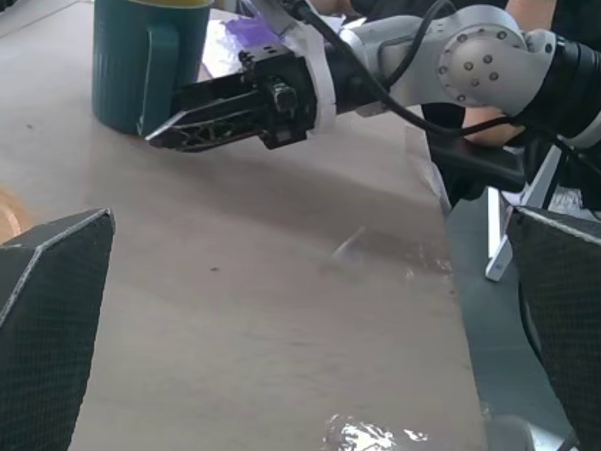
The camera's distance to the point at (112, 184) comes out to 0.328 m.
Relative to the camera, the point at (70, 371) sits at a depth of 0.079 m.
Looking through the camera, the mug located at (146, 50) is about 0.343 m away.
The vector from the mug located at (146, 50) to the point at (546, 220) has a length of 0.305 m.
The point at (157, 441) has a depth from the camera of 0.205 m.
